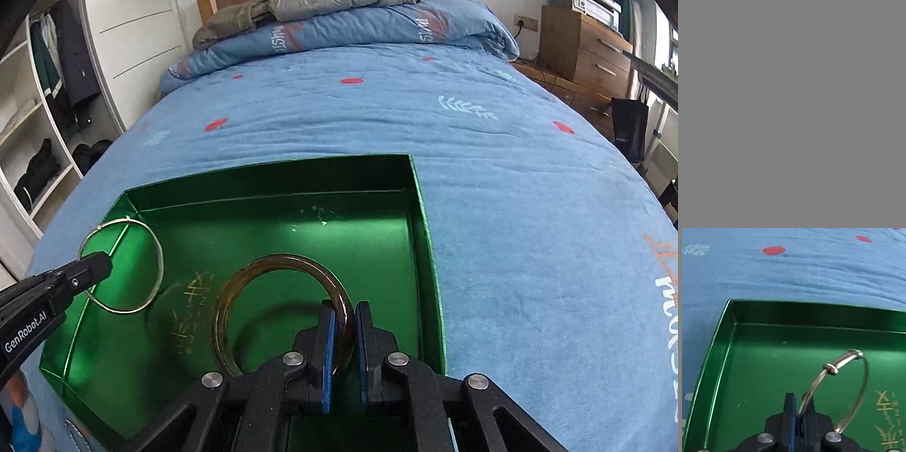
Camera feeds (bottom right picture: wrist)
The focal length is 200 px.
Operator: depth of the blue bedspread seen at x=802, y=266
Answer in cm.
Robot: Around 30.9 cm.
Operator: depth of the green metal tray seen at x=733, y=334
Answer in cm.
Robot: Around 20.0 cm.
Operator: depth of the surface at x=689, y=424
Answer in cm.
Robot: Around 10.9 cm.
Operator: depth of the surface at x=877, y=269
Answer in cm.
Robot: Around 32.9 cm.
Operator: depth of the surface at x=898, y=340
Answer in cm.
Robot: Around 20.5 cm.
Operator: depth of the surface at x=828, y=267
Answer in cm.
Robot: Around 31.3 cm.
